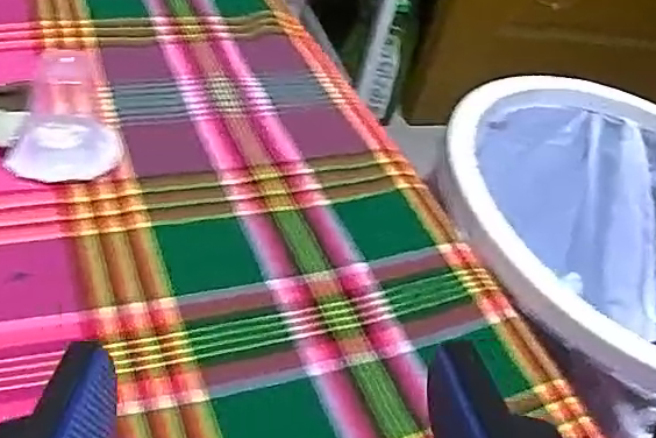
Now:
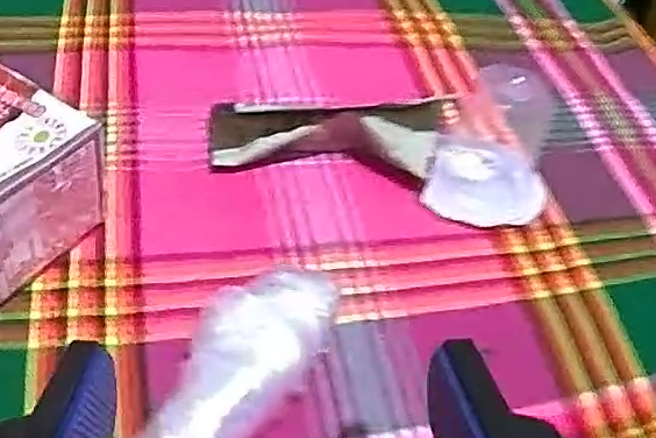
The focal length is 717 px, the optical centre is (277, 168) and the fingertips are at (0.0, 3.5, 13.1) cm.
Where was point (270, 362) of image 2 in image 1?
out of view
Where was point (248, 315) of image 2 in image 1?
out of view
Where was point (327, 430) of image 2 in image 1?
out of view
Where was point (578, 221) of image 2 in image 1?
[147, 176]
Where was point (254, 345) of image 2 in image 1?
out of view
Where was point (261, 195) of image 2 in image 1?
out of view
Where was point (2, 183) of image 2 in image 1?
out of view
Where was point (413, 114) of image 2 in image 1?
[8, 98]
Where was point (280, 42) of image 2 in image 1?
out of view
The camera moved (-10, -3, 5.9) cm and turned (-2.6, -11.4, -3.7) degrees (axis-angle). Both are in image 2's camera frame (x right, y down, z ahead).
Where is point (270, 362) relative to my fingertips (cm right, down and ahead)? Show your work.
Same point in image 1: out of view, so can't triangulate
Depth by eye ≈ 14.9 cm
Right of the camera = (x - centre x) × depth / focal length = (270 - 277) × 14.9 / 717 = -0.1 cm
Down from the camera = (y - centre y) × depth / focal length = (362 - 168) × 14.9 / 717 = 4.0 cm
Offset = (right, down, depth) - fingertips = (-0.1, 4.0, 14.9) - (0.0, 3.5, 13.1) = (-0.1, 0.5, 1.8) cm
Between the fingers? no
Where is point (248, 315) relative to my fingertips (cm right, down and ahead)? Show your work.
Same point in image 1: out of view, so can't triangulate
Depth by eye ≈ 15.7 cm
Right of the camera = (x - centre x) × depth / focal length = (248 - 277) × 15.7 / 717 = -0.6 cm
Down from the camera = (y - centre y) × depth / focal length = (315 - 168) × 15.7 / 717 = 3.2 cm
Offset = (right, down, depth) - fingertips = (-0.6, 3.2, 15.7) - (0.0, 3.5, 13.1) = (-0.6, -0.3, 2.6) cm
Between the fingers? no
